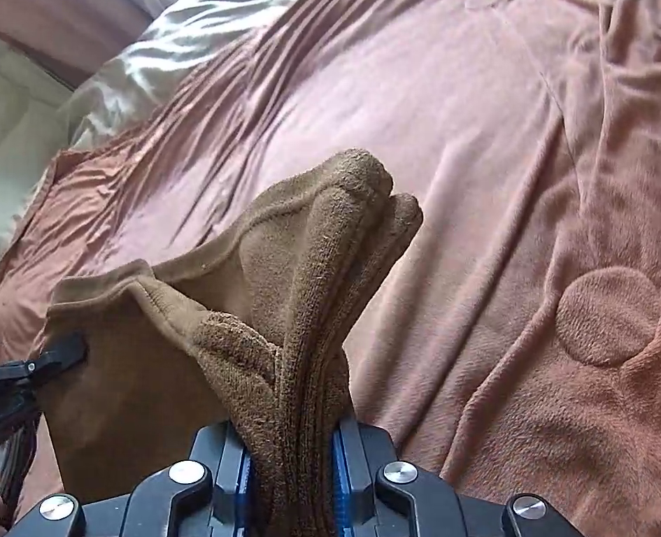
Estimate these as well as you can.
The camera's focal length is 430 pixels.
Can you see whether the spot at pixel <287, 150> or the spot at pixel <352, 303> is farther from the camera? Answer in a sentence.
The spot at pixel <287, 150> is further away.
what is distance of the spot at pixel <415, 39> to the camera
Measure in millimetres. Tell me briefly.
Looks like 404 millimeters.
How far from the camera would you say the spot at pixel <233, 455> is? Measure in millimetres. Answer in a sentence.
That's 86 millimeters.
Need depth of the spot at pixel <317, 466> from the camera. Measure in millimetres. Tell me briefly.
92 millimeters, roughly.
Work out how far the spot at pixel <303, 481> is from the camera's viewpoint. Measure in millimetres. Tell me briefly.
Approximately 91 millimeters.
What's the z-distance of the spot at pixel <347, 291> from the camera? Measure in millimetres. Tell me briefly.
Roughly 104 millimeters from the viewpoint.
